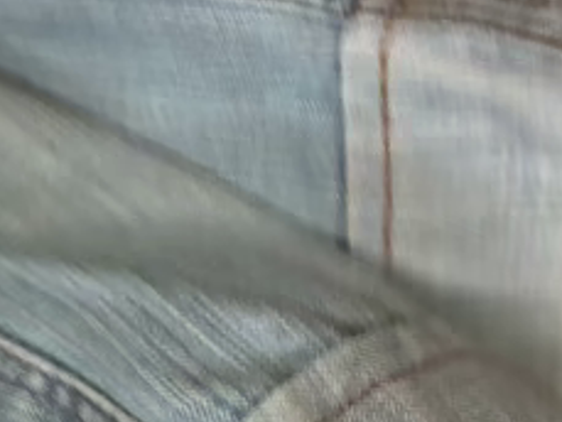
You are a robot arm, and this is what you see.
Looking at this photo, what's the depth of pixel (440, 329) (mm)? Leave out the unit.
130

Estimate how far from the lens pixel (111, 398) is. Measure in mm. Leave out the unit.
138

Can you measure pixel (369, 77) to pixel (266, 307) (mm)? Leave out the unit.
41

